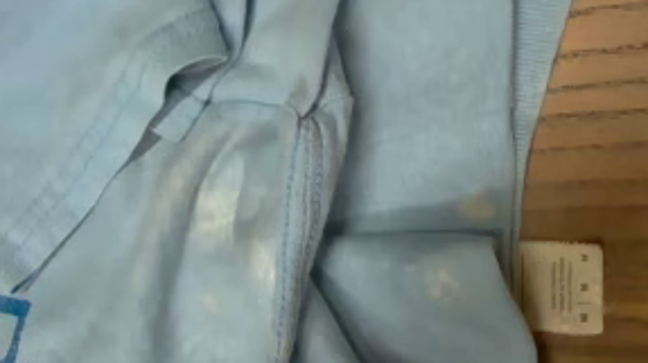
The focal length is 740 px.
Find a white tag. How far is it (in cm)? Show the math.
Location: (561, 264)
Edges: (562, 244), (562, 332)
Size in pixels = 332 − 244 = 88 px
True size ≈ 2.6 cm
Depth = focal length × true size / size in pixels = 740 × 2.6 / 88 = 21.9 cm
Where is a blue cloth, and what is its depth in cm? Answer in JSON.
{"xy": [109, 129], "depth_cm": 24.4}
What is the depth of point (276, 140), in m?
0.229
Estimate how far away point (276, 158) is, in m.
0.228
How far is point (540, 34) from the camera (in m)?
0.213
